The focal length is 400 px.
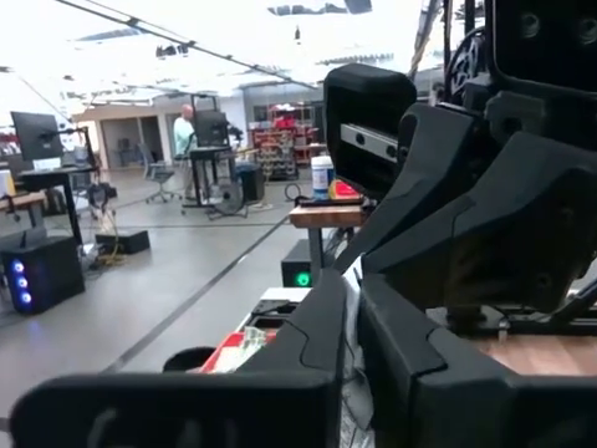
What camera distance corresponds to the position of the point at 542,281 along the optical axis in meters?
0.13

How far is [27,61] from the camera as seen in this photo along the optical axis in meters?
5.15

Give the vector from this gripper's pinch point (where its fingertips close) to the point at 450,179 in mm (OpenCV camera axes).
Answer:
(38, -36, 31)

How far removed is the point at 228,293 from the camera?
3.10m

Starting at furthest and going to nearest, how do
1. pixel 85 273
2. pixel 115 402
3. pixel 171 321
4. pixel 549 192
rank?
pixel 85 273 → pixel 171 321 → pixel 549 192 → pixel 115 402

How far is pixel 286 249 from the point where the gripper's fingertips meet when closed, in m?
3.94

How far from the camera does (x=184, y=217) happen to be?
571.5cm

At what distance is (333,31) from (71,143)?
11.766 ft

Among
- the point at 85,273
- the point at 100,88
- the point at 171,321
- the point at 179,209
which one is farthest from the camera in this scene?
the point at 179,209

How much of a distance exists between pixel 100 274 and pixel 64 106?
2882mm

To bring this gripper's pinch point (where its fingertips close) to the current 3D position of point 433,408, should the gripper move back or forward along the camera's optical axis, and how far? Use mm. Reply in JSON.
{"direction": "back", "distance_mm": 55}

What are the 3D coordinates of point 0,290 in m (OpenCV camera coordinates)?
(-2.378, 0.533, 3.306)

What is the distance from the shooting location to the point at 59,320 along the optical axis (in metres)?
2.89

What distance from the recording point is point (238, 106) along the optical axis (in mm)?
5887

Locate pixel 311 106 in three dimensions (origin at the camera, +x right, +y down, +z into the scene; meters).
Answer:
(0.199, -1.736, 5.968)

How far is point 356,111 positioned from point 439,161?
6.3cm

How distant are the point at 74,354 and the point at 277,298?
83.90 inches

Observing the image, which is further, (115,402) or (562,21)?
(562,21)

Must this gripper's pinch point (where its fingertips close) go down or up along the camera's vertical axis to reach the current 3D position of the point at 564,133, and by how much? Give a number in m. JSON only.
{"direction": "up", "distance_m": 0.052}

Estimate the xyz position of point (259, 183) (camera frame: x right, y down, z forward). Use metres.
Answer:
(-0.576, -0.601, 6.056)

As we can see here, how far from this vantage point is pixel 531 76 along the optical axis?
0.465 ft

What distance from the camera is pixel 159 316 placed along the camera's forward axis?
281.5cm

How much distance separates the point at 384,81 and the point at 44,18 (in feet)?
20.47

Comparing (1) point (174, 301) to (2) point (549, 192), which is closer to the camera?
(2) point (549, 192)

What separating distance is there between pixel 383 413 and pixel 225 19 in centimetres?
601.7

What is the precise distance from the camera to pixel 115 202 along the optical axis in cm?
586.9

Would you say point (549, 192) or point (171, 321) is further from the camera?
point (171, 321)
